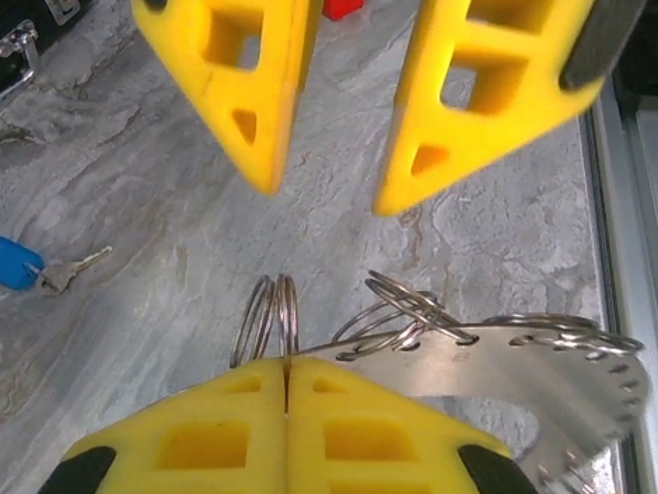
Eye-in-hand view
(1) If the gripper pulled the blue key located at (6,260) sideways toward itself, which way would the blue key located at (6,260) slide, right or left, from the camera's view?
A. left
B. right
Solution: B.
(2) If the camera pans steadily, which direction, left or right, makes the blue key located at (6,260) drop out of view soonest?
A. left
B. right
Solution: B.
